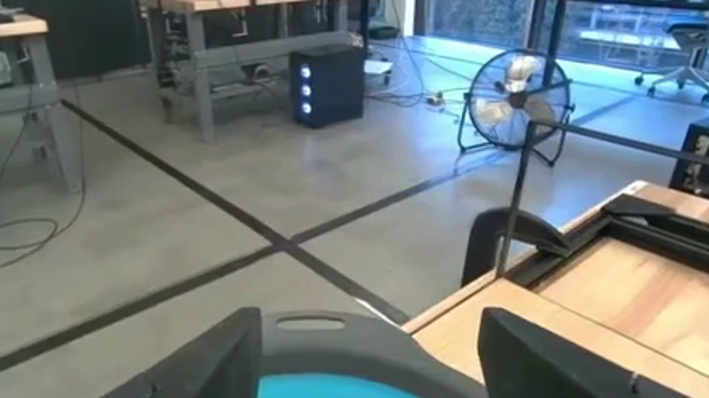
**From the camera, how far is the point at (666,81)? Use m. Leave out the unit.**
3.95

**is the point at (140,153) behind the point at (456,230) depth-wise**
Yes

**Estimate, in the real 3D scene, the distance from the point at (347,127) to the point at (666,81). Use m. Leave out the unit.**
2.39

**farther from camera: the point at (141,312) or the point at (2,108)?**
point at (2,108)

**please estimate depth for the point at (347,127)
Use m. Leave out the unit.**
3.58

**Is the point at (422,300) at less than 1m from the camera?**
No

